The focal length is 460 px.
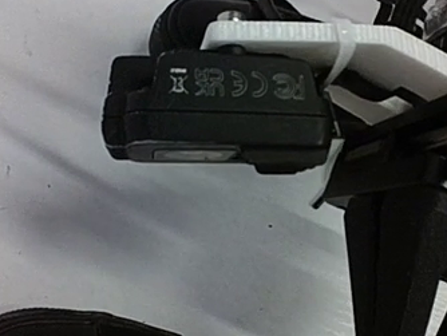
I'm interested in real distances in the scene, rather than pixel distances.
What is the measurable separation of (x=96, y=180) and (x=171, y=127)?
0.141m

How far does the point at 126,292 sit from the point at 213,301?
40mm

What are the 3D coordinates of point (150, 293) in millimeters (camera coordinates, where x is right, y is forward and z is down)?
(-34, 202, 57)

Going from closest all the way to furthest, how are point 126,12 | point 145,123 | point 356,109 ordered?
point 145,123 → point 356,109 → point 126,12

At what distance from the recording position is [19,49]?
25.6 centimetres

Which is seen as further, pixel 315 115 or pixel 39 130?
pixel 39 130

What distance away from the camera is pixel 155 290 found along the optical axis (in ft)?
0.668

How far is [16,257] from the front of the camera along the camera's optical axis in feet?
0.645

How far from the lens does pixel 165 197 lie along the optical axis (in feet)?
0.747

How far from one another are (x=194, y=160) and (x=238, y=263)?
0.387 feet

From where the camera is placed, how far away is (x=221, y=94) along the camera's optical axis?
9.8 cm

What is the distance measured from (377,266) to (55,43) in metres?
0.232

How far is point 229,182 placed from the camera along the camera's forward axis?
239 mm

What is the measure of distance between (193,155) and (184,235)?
0.388 feet

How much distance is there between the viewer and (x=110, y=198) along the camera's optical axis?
0.221m

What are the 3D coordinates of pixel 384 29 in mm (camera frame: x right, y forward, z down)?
(38, 101, -33)

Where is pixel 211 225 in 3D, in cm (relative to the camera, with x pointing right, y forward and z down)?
(-0.6, 22.5, 2.8)

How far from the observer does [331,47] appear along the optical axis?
0.101m

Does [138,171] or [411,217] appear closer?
[411,217]

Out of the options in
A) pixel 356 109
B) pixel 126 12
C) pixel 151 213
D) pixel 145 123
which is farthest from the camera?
pixel 126 12

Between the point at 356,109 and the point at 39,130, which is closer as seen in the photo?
the point at 356,109

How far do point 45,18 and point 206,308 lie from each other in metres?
0.207

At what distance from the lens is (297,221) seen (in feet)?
0.773
